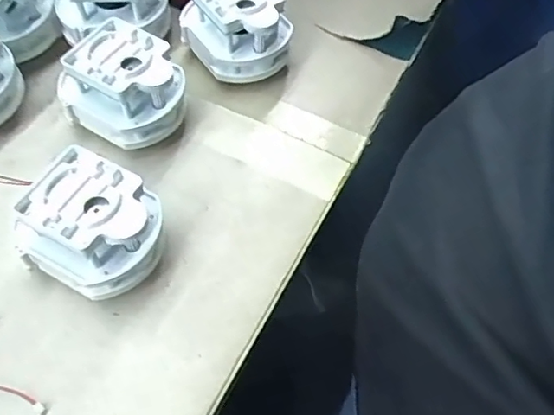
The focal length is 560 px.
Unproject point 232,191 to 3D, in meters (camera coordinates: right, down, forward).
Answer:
(-0.025, -0.009, 0.319)

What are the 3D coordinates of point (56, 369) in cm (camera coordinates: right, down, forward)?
(-10.1, 7.5, 25.8)

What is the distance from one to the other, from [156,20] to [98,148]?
9.1cm

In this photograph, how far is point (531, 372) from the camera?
230mm

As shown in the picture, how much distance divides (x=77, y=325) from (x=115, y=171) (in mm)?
77

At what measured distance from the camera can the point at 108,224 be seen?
245 millimetres

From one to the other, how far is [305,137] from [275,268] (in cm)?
9.0

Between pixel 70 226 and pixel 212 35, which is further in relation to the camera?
pixel 212 35

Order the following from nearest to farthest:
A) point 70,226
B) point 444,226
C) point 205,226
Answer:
point 70,226 < point 444,226 < point 205,226

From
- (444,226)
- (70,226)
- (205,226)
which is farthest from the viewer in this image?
(205,226)

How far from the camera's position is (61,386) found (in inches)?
10.01

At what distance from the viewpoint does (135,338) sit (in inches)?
10.65

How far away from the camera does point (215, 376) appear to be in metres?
0.263

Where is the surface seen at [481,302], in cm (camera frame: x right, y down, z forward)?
(9.1, 4.2, 24.9)

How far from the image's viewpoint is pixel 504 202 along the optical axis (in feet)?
0.842

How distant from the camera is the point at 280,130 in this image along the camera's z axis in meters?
0.342

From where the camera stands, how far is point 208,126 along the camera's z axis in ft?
1.116

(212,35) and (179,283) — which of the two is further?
(212,35)

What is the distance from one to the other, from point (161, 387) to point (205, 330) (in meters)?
0.033

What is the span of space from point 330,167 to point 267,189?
0.134 ft

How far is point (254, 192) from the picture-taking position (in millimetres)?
318

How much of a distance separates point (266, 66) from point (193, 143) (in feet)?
0.218

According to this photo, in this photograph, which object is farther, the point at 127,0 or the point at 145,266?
the point at 127,0
